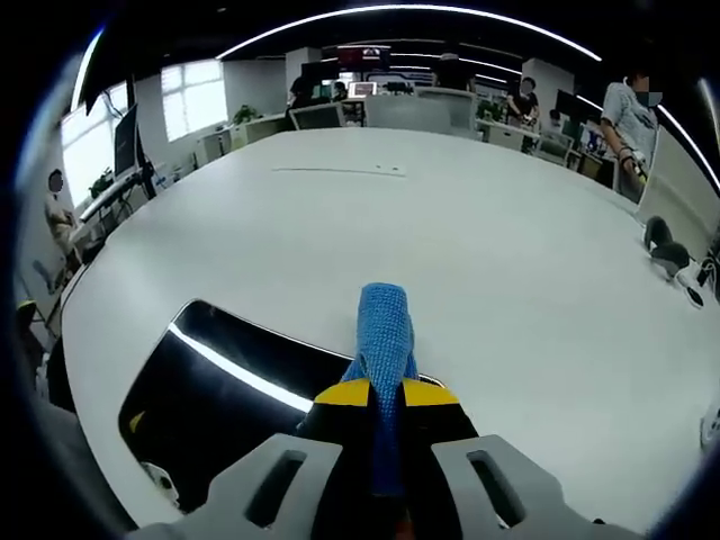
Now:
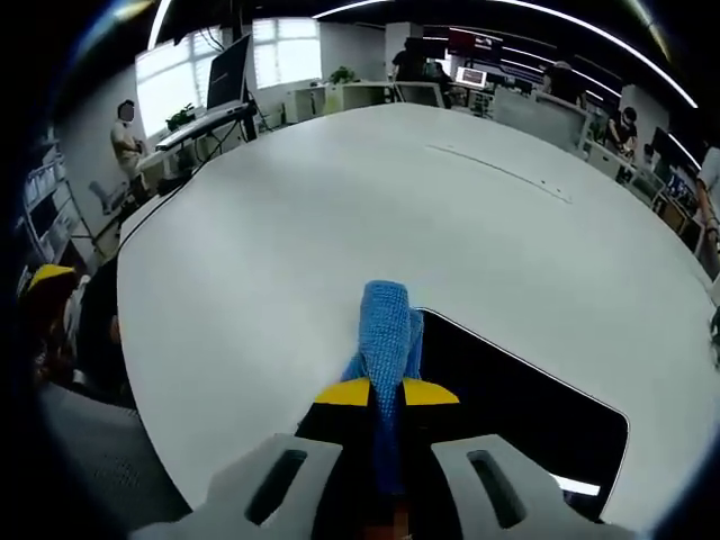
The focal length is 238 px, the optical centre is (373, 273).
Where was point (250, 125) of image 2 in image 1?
[150, 186]
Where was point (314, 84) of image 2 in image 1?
[220, 128]
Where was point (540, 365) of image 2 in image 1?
[288, 325]
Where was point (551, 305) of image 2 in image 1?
[321, 271]
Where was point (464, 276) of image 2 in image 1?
[241, 269]
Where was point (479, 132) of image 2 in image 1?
[341, 141]
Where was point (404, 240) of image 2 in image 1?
[210, 255]
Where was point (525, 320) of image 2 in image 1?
[283, 290]
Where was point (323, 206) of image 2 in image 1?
[172, 246]
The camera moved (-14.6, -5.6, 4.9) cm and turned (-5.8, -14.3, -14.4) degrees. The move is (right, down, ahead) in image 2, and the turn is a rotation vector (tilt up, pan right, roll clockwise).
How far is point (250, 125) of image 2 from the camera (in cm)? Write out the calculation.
Match in image 1: (150, 186)
Lens distortion: too large to triangulate
Estimated depth: about 64.3 cm
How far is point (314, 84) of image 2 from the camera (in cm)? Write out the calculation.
Match in image 1: (220, 128)
Lens distortion: too large to triangulate
Estimated depth: about 341.9 cm
